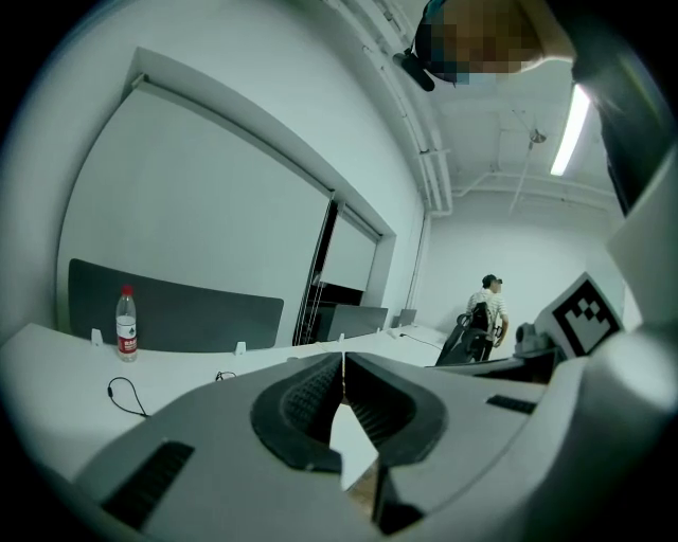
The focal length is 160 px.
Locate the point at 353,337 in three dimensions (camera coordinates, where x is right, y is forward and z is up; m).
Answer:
(0.094, 1.120, -0.488)

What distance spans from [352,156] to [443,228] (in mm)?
2300

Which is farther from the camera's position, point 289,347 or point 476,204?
point 476,204

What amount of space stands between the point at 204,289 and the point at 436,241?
117.60 inches

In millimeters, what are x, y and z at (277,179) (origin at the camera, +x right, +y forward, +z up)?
(-335, 740, 486)

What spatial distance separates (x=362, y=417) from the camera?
7.8cm

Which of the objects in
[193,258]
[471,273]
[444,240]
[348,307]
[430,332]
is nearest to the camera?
[193,258]

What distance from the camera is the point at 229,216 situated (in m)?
0.604

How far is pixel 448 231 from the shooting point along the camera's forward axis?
2395mm

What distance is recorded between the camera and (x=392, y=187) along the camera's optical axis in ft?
4.681

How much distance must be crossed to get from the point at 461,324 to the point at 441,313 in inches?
33.76

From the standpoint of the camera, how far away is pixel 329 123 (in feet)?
2.441

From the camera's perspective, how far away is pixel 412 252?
7.262 feet

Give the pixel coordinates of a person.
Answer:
(493, 317)

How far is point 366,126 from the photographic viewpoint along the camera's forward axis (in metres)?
1.002

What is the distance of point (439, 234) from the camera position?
2.475m

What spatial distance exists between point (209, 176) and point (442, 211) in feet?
9.893

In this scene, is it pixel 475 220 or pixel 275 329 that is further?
pixel 475 220
